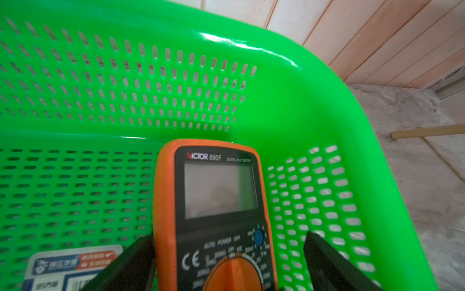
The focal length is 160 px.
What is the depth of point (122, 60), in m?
0.10
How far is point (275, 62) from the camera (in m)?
0.11
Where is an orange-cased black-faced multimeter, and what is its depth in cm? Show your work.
Pixel: (236, 249)
Edges: (153, 218), (268, 213)
Span in pixels = √((268 - 153)² + (218 - 213)²) = 115 px
Physical span ≈ 7.7 cm
Depth = focal length × physical span / span in pixels = 160 × 7.7 / 115 = 10.7 cm
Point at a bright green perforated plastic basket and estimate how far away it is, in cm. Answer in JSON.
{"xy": [123, 76], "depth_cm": 10.7}
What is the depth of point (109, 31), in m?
0.09
